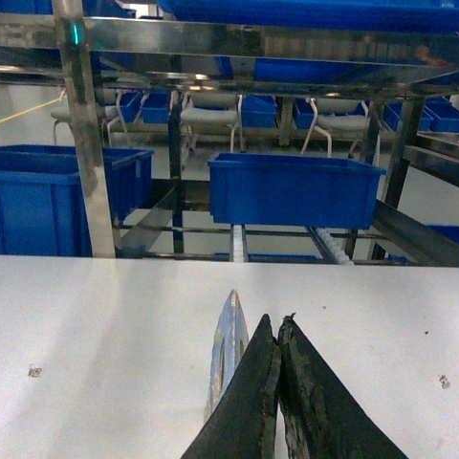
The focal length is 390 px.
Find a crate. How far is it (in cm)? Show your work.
Position in the image: (256, 188)
Edges: (210, 187), (375, 194)
Apparent size = sqrt((375 - 210)**2 + (194 - 187)**2) = 165 px
Actual size ~ 44.8 cm
Distance = focal length * actual size / apparent size = 390 * 44.8 / 165 = 105.9 cm
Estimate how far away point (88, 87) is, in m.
0.512
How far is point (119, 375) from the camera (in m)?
0.428
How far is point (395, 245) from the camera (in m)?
1.035
